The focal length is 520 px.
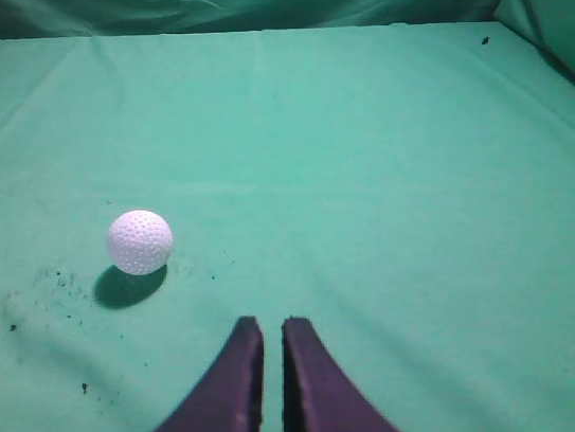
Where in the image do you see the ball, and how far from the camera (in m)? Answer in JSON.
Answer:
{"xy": [140, 241], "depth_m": 0.305}

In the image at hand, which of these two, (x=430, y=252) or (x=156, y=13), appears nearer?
(x=430, y=252)

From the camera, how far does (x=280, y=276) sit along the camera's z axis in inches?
12.71

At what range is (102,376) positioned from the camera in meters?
0.272

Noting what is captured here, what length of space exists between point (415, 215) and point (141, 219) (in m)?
0.185

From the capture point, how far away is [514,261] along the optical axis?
0.326 meters

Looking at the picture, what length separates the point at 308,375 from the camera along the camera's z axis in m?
0.089

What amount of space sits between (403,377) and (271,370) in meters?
0.067

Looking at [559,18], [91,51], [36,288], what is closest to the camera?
[36,288]

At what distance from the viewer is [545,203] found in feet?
1.209

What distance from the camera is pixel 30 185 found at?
0.412 m

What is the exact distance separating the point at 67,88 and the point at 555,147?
47.8 centimetres

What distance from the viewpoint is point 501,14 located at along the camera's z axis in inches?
25.49

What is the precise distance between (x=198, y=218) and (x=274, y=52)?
12.07 inches

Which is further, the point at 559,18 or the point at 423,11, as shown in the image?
the point at 423,11

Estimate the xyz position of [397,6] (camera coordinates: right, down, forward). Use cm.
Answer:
(14.0, -26.7, 66.5)

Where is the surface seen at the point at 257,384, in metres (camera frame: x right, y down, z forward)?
(-0.005, 0.030, 0.092)

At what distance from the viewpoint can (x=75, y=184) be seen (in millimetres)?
411
